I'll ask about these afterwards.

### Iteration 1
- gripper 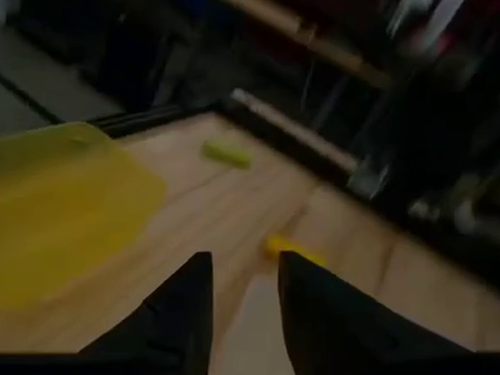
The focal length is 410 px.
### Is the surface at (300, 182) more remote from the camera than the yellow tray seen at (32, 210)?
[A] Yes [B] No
[A] Yes

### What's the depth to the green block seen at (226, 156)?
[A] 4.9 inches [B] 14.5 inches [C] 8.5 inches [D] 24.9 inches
[D] 24.9 inches

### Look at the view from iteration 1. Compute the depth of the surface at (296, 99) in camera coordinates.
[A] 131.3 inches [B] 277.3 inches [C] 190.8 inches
[A] 131.3 inches


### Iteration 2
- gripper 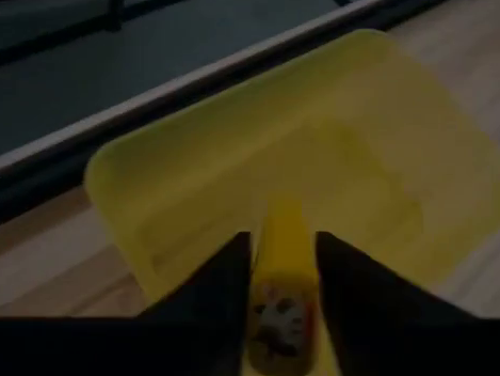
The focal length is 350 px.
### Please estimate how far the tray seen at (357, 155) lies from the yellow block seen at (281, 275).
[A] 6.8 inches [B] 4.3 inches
[A] 6.8 inches


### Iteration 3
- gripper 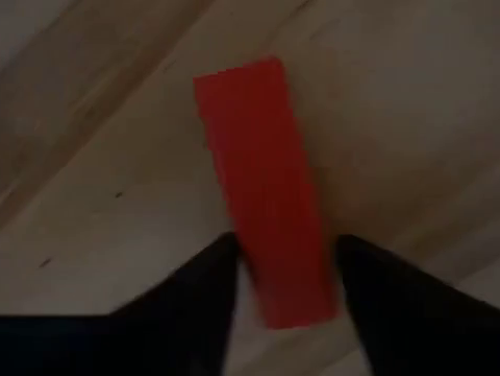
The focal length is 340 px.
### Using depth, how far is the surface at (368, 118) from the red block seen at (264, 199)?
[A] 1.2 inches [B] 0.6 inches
[A] 1.2 inches


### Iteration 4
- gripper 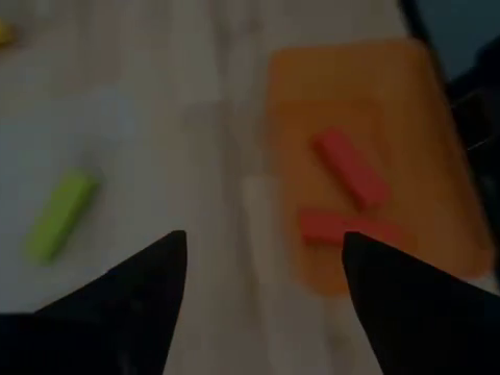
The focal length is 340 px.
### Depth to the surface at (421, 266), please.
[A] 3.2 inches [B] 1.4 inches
[A] 3.2 inches

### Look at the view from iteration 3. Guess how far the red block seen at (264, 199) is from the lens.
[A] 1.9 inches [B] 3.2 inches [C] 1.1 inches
[B] 3.2 inches


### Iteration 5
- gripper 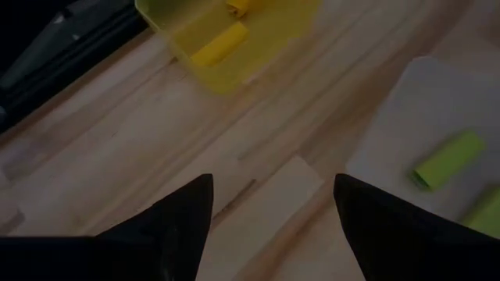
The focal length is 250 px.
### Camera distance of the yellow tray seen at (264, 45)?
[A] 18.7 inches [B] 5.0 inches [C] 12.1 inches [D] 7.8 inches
[C] 12.1 inches

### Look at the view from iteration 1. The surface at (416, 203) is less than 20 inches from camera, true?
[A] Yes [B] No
[B] No

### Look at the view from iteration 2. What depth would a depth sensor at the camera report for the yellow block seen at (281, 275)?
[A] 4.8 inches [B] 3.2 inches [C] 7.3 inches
[B] 3.2 inches


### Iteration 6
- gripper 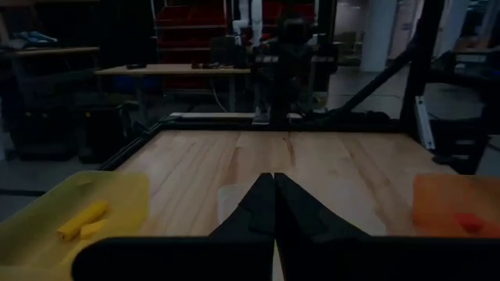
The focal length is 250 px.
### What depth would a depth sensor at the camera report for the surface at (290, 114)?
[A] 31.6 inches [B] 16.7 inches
[A] 31.6 inches

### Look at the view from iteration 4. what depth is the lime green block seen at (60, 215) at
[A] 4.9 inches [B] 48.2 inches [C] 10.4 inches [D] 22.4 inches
[C] 10.4 inches

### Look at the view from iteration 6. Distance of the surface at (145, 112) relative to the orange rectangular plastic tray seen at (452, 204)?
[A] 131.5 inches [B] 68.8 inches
[A] 131.5 inches

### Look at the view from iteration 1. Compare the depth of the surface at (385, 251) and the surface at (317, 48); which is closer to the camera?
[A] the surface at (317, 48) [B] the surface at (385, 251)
[B] the surface at (385, 251)

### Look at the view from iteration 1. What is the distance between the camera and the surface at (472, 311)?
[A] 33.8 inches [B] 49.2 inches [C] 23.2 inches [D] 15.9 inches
[C] 23.2 inches

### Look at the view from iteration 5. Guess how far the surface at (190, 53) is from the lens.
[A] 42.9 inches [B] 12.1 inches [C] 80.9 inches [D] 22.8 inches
[B] 12.1 inches

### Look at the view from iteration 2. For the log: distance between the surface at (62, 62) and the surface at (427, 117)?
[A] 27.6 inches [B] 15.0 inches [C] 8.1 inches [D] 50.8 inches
[D] 50.8 inches

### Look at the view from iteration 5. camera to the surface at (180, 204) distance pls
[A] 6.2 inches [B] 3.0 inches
[B] 3.0 inches

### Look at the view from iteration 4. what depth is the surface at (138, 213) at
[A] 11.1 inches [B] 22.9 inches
[A] 11.1 inches

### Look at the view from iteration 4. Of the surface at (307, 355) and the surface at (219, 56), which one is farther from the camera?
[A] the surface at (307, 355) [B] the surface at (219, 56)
[B] the surface at (219, 56)

